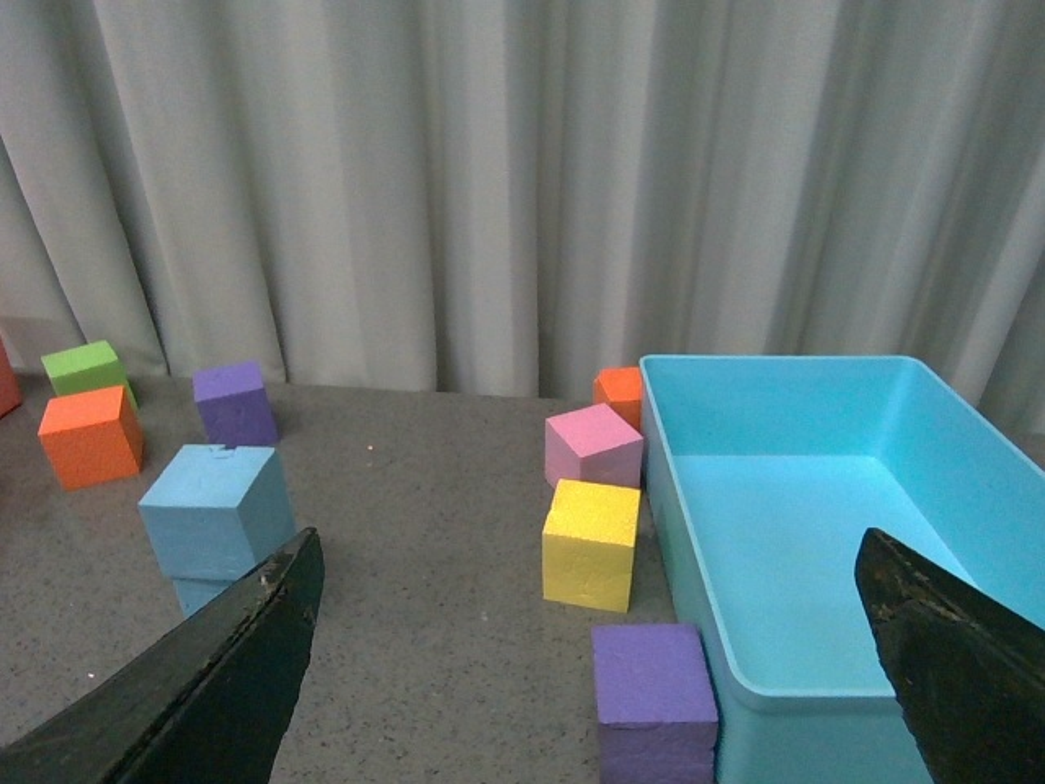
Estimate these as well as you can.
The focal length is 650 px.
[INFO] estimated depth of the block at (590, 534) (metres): 0.420
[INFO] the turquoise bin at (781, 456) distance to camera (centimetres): 60.3
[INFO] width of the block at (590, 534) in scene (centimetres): 6.0
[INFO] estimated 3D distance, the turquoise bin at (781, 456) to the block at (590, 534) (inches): 10.7
